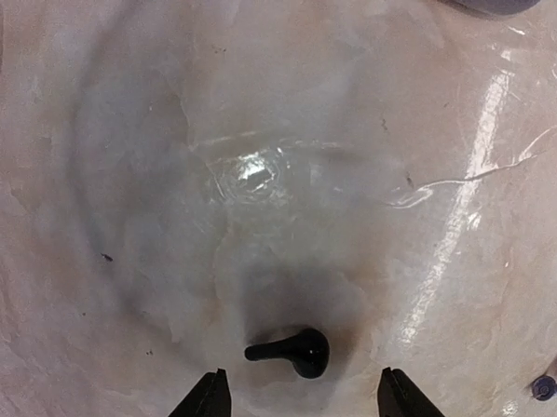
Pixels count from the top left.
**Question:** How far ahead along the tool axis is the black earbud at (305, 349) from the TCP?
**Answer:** Still 2.1 centimeters.

